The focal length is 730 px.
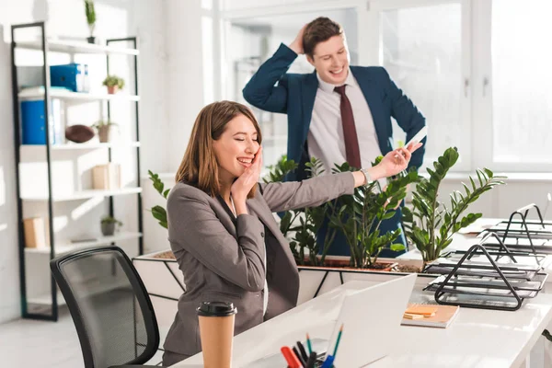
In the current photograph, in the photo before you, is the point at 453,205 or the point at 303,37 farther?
the point at 303,37

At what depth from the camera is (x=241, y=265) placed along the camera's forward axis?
6.00 feet

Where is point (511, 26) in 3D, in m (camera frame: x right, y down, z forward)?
(1.63, -1.09, 5.03)

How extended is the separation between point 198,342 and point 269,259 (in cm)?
37

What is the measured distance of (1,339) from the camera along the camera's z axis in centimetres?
413

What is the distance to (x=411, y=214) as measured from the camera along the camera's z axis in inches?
96.4

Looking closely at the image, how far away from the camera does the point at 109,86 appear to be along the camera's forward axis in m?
5.09

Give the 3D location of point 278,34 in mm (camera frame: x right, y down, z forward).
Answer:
(18, -1201, 5840)

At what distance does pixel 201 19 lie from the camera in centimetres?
589

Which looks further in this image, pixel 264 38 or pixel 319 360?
pixel 264 38

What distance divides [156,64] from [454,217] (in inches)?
156

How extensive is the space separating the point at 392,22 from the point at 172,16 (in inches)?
70.9

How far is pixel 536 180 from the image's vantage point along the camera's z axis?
14.9ft

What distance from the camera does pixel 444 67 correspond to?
5227mm

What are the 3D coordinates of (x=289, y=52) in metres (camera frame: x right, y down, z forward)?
(0.05, -0.52, 2.87)

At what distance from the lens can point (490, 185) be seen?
7.73ft

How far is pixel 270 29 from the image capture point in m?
5.86

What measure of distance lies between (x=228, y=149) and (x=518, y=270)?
841 millimetres

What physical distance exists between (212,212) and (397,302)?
705 millimetres

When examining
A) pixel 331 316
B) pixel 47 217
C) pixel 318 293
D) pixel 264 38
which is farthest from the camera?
pixel 264 38

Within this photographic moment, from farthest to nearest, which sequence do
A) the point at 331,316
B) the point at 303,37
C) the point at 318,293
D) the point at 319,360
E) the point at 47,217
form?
the point at 47,217 → the point at 303,37 → the point at 318,293 → the point at 331,316 → the point at 319,360

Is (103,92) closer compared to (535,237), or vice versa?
(535,237)

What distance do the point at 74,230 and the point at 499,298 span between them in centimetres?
382
